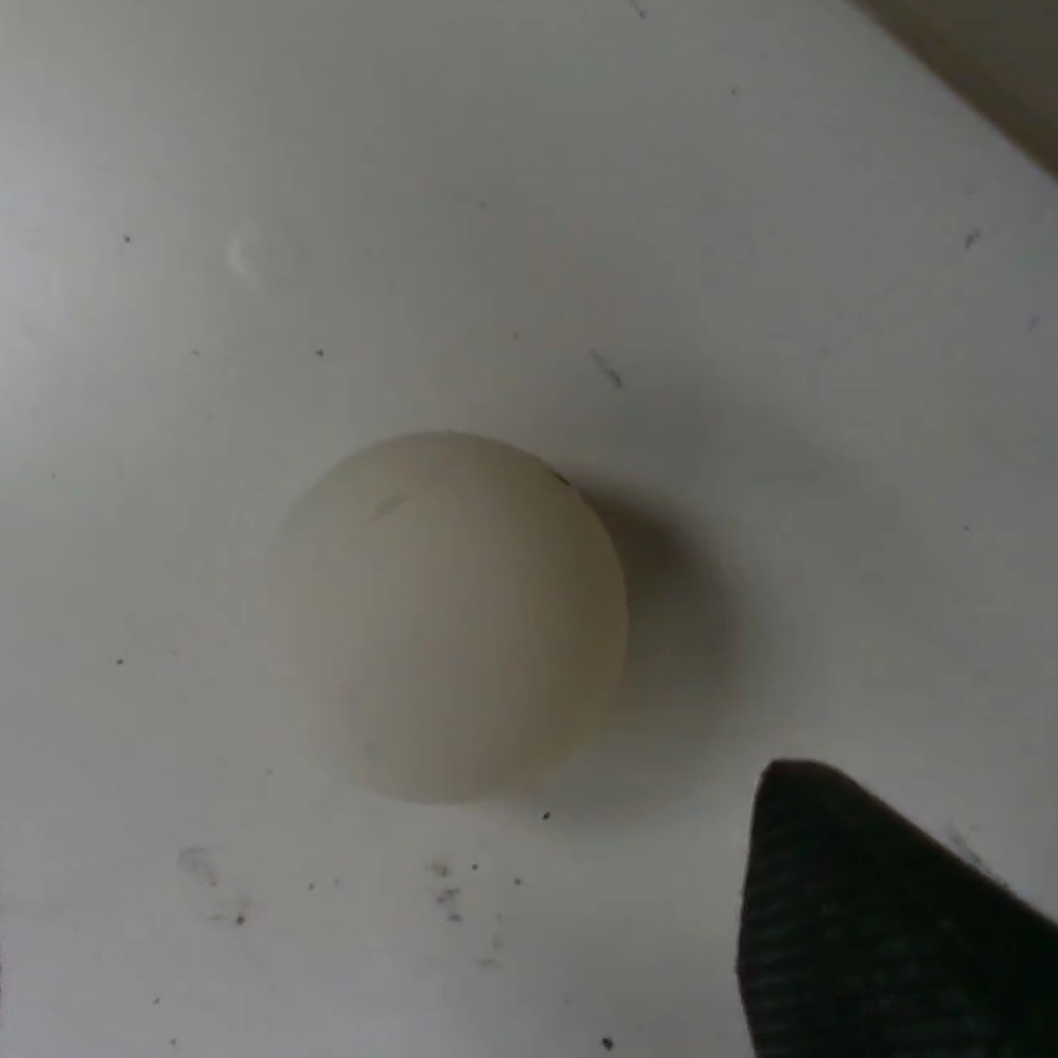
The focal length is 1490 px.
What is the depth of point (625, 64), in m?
0.185
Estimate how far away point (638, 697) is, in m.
0.180
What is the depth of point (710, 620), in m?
0.178
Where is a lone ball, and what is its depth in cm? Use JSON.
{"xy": [452, 615], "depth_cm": 15.0}
